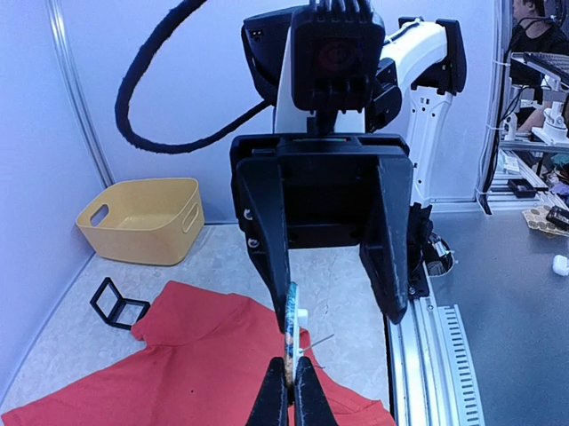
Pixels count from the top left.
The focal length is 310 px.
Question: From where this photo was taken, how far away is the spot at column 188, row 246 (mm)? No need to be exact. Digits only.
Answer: 690

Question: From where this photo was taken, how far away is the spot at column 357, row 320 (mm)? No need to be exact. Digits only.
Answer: 497

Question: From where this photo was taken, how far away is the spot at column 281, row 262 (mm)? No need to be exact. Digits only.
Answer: 124

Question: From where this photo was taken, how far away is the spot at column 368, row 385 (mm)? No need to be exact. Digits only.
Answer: 398

